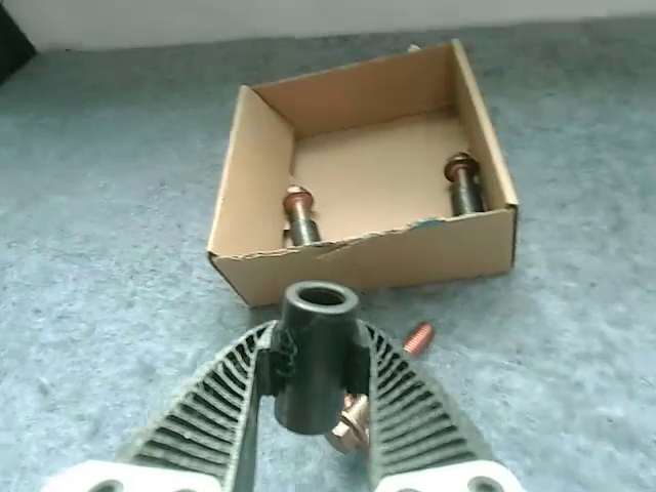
Operator: Find the distance between the box at (x=365, y=133) and the copper bolt at (x=350, y=435). Answer in a sentence.
Robot: The distance from the box at (x=365, y=133) to the copper bolt at (x=350, y=435) is 0.226 metres.
Operator: 0.07 metres: is the box wider than that? Reply YES or NO.
Robot: YES.
Operator: When you look at this picture and think about how far things are from the camera, which would you say is nearer, the box or the copper bolt at (x=350, y=435)? Answer in a sentence.
Robot: In this photo, of the box and the copper bolt at (x=350, y=435), the one closer to the camera is the copper bolt.
